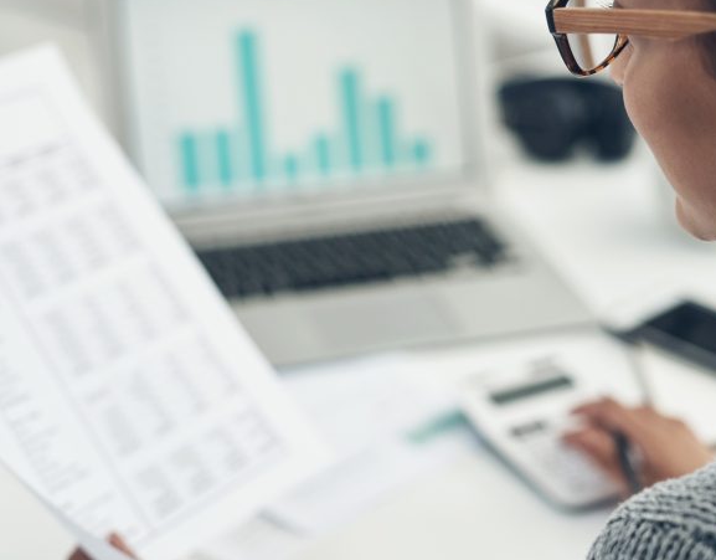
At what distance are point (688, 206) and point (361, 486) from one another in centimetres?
45

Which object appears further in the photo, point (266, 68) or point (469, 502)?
point (266, 68)

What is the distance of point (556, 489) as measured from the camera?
1055 mm

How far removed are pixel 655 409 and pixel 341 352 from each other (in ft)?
0.95

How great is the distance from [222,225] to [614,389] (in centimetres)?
45

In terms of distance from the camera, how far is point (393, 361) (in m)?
1.26

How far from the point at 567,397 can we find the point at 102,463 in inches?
17.6

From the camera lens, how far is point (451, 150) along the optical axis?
1480 millimetres

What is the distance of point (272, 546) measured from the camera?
1.01m

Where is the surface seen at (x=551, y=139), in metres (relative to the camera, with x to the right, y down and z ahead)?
(0.23, -0.17, 1.66)

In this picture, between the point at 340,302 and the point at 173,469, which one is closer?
the point at 173,469

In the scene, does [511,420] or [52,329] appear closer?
[52,329]

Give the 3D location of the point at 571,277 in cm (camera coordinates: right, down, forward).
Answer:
(22, 0, 144)

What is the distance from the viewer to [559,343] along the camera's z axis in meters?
1.30

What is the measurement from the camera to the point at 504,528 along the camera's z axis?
1039 mm

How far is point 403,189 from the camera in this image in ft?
4.82

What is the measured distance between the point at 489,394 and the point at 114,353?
0.36 m

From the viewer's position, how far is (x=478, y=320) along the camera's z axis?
4.32 ft

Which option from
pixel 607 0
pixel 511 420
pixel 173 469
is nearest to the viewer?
pixel 607 0

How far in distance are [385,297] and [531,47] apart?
883 millimetres

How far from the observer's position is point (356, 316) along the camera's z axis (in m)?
1.32

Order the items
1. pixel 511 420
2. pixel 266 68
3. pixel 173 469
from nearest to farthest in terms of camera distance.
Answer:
pixel 173 469, pixel 511 420, pixel 266 68

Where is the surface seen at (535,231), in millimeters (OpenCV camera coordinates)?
(199, -54, 1537)
